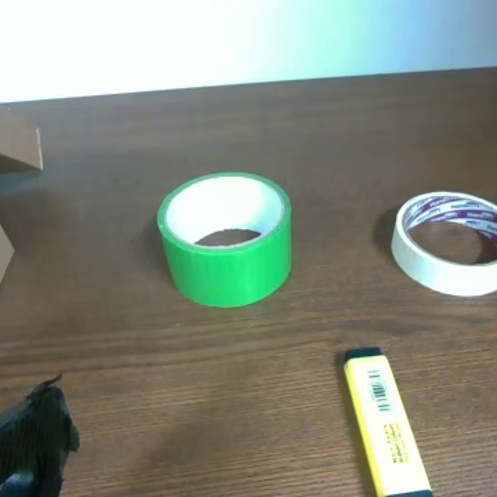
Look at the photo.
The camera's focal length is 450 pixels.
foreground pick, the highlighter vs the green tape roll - The highlighter
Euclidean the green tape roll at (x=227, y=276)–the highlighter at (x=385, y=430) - 129 mm
